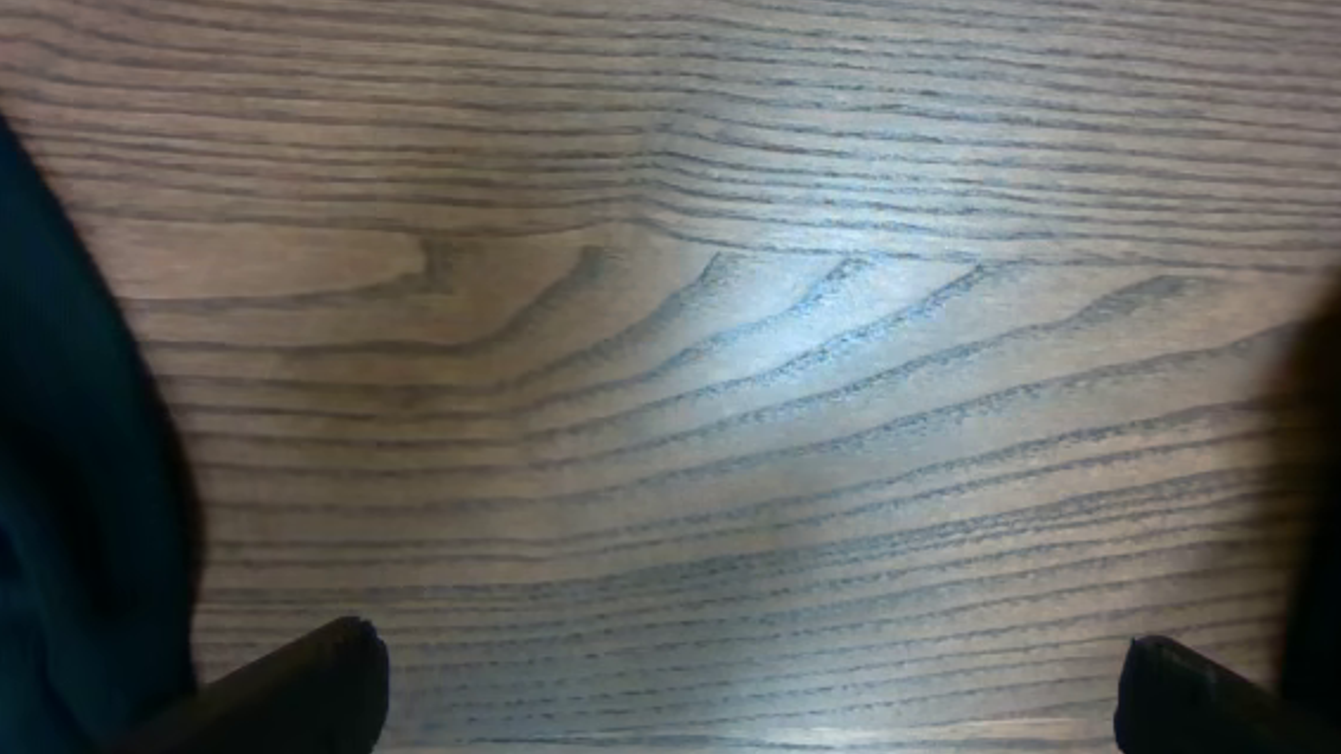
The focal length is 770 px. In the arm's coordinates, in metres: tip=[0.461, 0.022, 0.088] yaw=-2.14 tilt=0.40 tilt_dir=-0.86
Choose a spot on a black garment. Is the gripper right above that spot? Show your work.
Black garment: pixel (95, 515)
Spot straight below the gripper: (710, 498)
Offset right in the image ≈ -0.124 m
Offset up in the image ≈ 0.003 m
Image right, in the arm's axes = (cos(yaw), sin(yaw)) = (cos(-2.14), sin(-2.14)) = (-0.539, -0.842)
Image up, in the arm's axes = (-sin(yaw), cos(yaw)) = (0.842, -0.539)
Move = offset right * image right + offset up * image up = -0.124 * (-0.539, -0.842) + 0.003 * (0.842, -0.539) = (0.069, 0.103) m
Goal = tip + move = (0.461, 0.022) + (0.069, 0.103) = (0.530, 0.125) m
Distance to move = sqrt(0.069^2 + 0.103^2) = 0.124 m
Lined up (within 0.02 m)? 0.124 >= 0.02, so no
